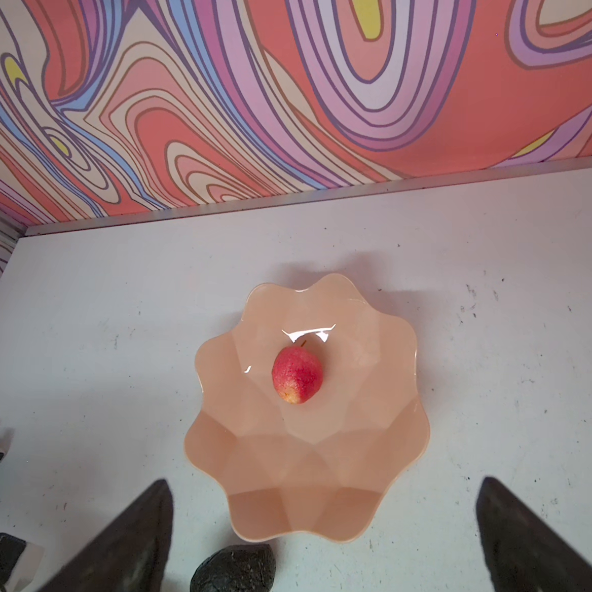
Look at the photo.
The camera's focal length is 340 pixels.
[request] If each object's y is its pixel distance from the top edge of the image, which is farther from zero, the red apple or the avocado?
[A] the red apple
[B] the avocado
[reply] [B]
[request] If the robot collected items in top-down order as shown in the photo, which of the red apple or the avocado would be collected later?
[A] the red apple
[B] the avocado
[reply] [B]
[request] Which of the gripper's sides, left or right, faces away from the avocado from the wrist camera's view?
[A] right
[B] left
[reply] [A]
